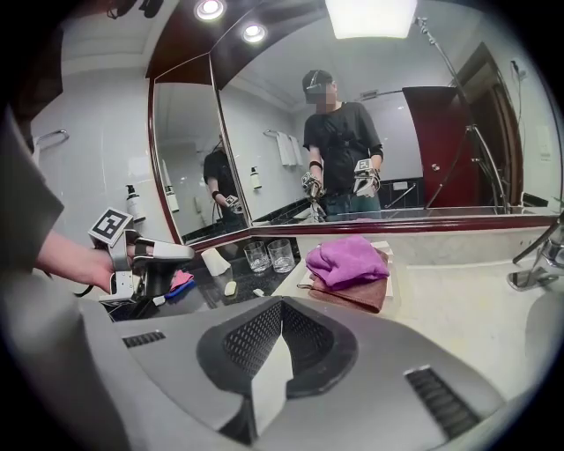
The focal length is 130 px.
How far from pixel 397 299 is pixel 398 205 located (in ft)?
8.32

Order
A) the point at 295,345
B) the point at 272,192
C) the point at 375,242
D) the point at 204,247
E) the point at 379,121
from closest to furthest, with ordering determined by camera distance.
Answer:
the point at 295,345 → the point at 375,242 → the point at 204,247 → the point at 272,192 → the point at 379,121

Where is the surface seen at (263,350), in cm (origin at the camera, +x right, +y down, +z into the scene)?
(-1.5, 9.4, 7.9)

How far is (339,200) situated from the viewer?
921mm

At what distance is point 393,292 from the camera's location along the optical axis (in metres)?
0.18

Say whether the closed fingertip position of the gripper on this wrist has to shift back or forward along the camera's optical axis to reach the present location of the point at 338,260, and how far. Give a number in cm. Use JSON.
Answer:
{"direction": "forward", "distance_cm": 13.7}

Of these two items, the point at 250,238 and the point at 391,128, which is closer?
the point at 250,238

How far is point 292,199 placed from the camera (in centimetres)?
146.5

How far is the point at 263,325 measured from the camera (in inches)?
3.19

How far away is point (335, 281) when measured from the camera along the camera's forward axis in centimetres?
21.1

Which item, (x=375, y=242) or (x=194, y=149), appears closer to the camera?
(x=375, y=242)

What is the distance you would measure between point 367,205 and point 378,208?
9.5 centimetres

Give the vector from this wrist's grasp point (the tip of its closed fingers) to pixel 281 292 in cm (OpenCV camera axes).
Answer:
(0.2, 12.5, 23.3)

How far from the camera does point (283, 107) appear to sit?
1.40 m

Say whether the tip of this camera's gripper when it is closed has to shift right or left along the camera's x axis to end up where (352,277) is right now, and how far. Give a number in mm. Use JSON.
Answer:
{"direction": "right", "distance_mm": 122}

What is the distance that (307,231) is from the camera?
0.42 metres

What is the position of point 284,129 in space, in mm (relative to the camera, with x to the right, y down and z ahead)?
(9, -1192, 1400)

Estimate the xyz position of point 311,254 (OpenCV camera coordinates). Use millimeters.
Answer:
(72, 68, 333)

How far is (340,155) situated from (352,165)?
10.2 cm

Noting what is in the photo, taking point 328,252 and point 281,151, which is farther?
point 281,151

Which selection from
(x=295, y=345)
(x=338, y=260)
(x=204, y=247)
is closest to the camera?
(x=295, y=345)

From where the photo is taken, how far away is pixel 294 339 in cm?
8.6

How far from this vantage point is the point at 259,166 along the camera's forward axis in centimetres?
106.3

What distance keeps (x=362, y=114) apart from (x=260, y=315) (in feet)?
3.60

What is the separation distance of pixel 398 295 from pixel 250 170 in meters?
1.09

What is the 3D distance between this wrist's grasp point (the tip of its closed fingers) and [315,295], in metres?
0.17

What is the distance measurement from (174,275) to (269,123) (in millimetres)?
1548
